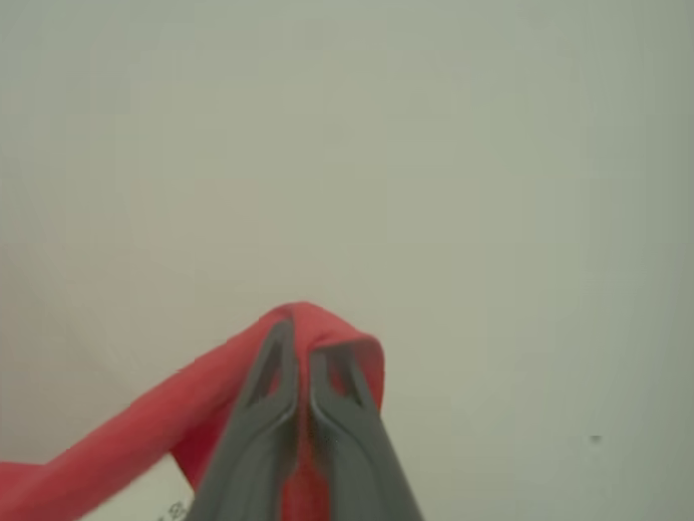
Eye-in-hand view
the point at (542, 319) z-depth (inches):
13.6
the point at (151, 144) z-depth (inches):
13.1
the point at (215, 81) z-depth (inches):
14.2
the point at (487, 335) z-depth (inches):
13.3
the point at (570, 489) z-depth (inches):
13.0
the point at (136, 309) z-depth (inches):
12.5
